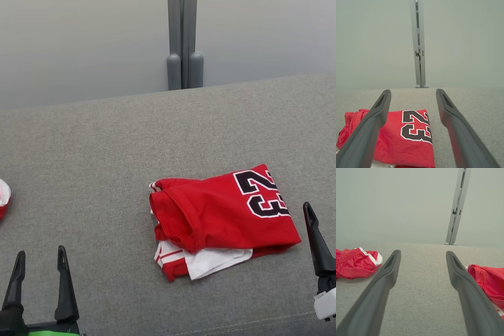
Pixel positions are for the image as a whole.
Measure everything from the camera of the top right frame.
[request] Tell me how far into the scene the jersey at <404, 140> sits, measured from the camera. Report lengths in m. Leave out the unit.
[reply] 0.227
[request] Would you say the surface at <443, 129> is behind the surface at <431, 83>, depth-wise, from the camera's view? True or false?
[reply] False
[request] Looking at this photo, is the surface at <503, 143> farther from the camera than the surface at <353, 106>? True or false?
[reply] False
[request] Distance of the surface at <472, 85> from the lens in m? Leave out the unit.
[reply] 0.869
